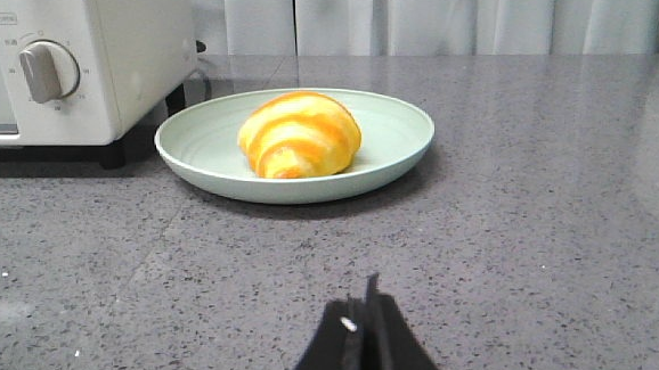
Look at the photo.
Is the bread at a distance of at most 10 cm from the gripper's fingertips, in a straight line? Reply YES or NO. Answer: NO
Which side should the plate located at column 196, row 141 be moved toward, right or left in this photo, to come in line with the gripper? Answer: right
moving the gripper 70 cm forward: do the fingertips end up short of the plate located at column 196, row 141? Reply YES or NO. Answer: NO
